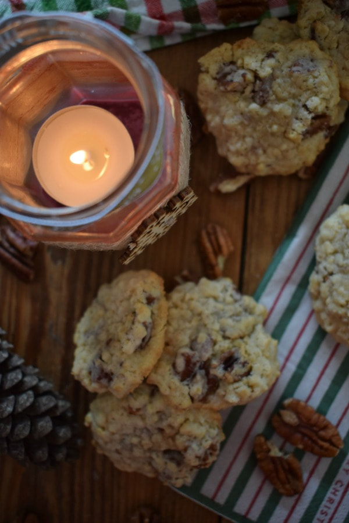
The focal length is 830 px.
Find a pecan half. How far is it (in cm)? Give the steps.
Location: (307, 429)
Opposite edges: (280, 411), (339, 450)
Apparent size = sqrt((339 - 280)^2 + (450 - 411)^2) = 71 px
Real size ≈ 3.1 cm
Distance = focal length * real size / apparent size = 830 * 3.1 / 71 = 36.2 cm
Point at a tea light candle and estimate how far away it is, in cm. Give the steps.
Location: (81, 155)
Opposite edges: (45, 190), (118, 120)
Apparent size = sqrt((118 - 45)^2 + (190 - 120)^2) = 101 px
Real size ≈ 4.2 cm
Distance = focal length * real size / apparent size = 830 * 4.2 / 101 = 34.5 cm
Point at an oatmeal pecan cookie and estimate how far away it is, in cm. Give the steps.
Location: (270, 103)
Opposite edges: (199, 75), (335, 128)
Apparent size = sqrt((335 - 199)^2 + (128 - 75)^2) = 146 px
Real size ≈ 6.2 cm
Distance = focal length * real size / apparent size = 830 * 6.2 / 146 = 35.2 cm
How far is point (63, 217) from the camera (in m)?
0.297
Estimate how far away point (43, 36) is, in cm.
31.2
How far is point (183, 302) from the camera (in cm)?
36.2
